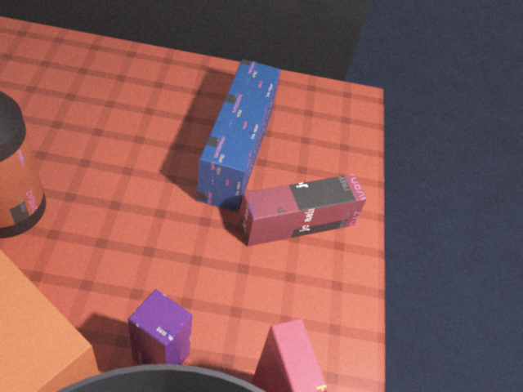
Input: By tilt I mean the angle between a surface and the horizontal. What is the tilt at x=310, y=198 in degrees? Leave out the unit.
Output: 0
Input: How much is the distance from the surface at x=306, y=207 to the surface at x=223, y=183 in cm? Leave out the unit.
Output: 7
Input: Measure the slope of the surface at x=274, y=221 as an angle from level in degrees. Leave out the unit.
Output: 90
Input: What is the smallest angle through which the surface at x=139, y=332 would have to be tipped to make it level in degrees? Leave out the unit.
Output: 89
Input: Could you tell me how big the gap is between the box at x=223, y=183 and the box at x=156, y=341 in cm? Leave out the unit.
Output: 12
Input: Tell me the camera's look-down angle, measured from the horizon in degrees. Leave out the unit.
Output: 52
